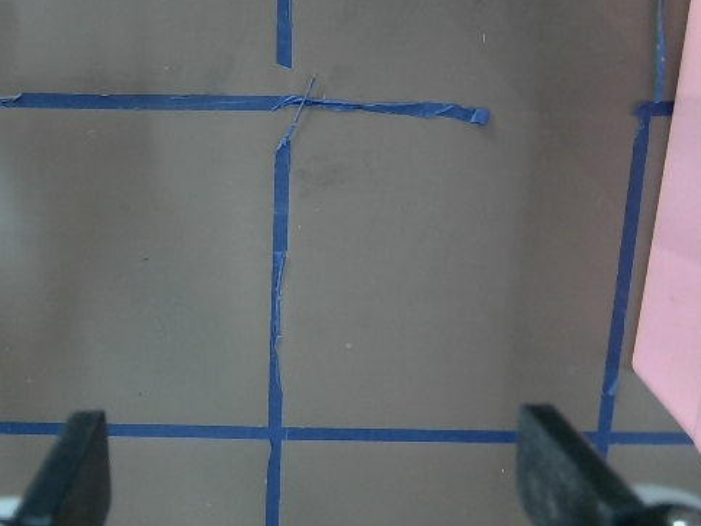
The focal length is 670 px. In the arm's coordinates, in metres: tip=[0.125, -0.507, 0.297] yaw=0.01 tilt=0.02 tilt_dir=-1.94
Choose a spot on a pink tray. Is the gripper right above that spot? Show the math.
Pink tray: pixel (677, 356)
Where the gripper would land: (283, 213)
Error right in the picture ≈ 0.239 m
Error up in the picture ≈ -0.086 m
Picture right, in the arm's axes = (cos(yaw), sin(yaw)) = (cos(0.01), sin(0.01)) = (1.000, 0.010)
Picture up, in the arm's axes = (-sin(yaw), cos(yaw)) = (-0.010, 1.000)
Move = error right × picture right + error up × picture up = 0.239 × (1.000, 0.010) + (-0.086) × (-0.010, 1.000) = (0.240, -0.084) m
Target = tip + move = (0.125, -0.507) + (0.240, -0.084) = (0.365, -0.591) m
Distance to move = √(0.240² + (-0.084)²) = 0.254 m
Lined up (within 0.02 m)? 0.254 ≥ 0.02, so no
